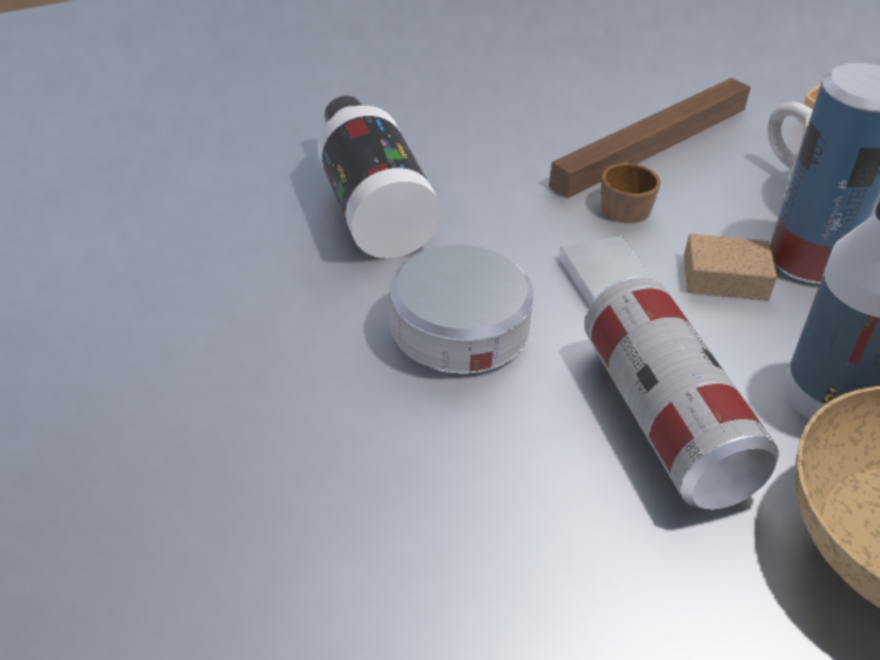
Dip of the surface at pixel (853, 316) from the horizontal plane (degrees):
90
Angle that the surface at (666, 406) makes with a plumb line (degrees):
38
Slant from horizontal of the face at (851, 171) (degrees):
90
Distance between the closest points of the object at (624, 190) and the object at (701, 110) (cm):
1.4
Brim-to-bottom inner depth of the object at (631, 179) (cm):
2.3
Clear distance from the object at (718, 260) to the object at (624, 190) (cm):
4.2
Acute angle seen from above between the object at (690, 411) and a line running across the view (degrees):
74
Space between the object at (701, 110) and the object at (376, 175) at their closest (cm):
10.0
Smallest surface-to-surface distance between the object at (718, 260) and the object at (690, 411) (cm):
5.0
